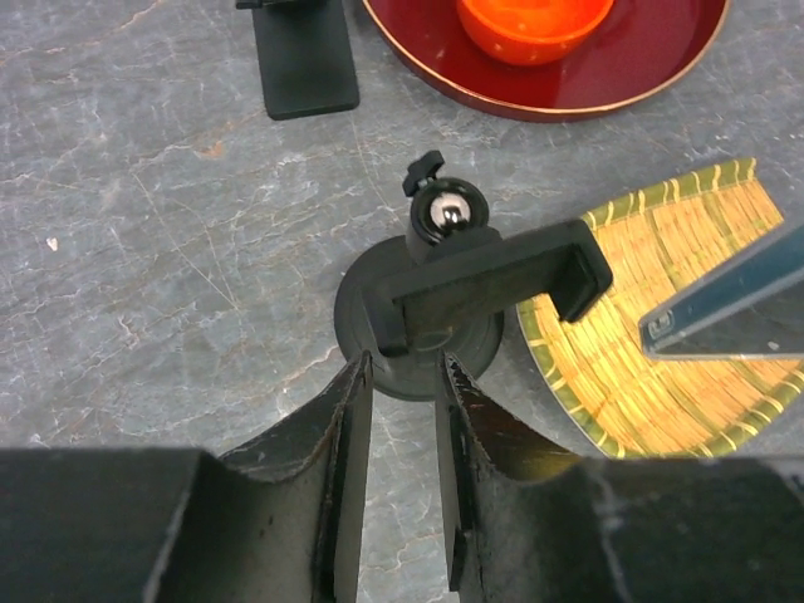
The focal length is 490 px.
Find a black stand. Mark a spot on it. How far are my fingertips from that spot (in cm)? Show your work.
Where the fingertips would meet: pixel (403, 364), depth ~ 14.9 cm
Black stand: pixel (308, 76), depth ~ 36.6 cm
Ahead = object depth - fingertip depth = 36.6 - 14.9 = 21.7 cm
Right of the fingertips ~ -7.4 cm
Down from the fingertips ~ -18.8 cm
Distance = sqrt(ahead**2 + right**2 + down**2) = sqrt(21.7**2 + (-7.4)**2 + (-18.8)**2) = 29.6 cm
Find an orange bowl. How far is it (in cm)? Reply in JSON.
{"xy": [520, 32], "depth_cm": 35.0}
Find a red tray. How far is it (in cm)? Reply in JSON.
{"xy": [648, 43], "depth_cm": 38.7}
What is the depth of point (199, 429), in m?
0.311
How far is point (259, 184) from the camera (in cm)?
35.2
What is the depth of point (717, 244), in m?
0.336
